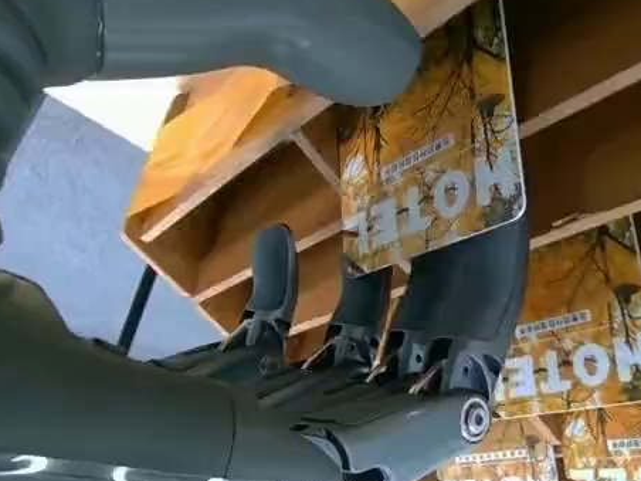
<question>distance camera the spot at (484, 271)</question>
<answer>About 128 millimeters.</answer>
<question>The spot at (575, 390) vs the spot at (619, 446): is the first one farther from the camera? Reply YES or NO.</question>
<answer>NO.</answer>
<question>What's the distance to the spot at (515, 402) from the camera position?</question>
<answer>About 159 millimeters.</answer>
